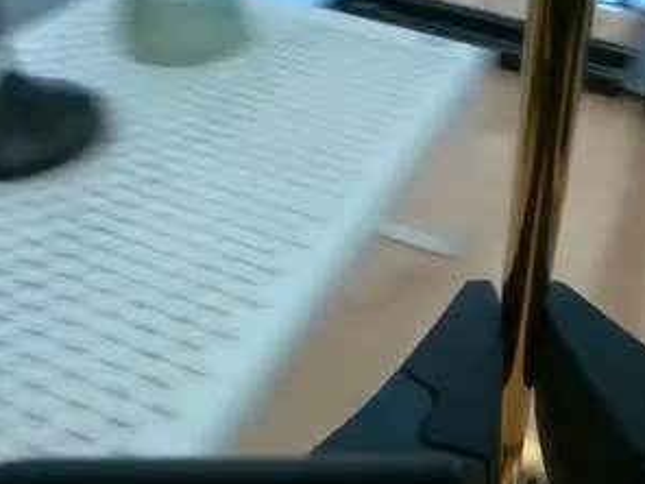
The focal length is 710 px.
- viewer distance to point (633, 293): 47 centimeters
- distance camera to point (510, 9): 78 centimeters
- closer: point (53, 269) or point (382, 107): point (53, 269)
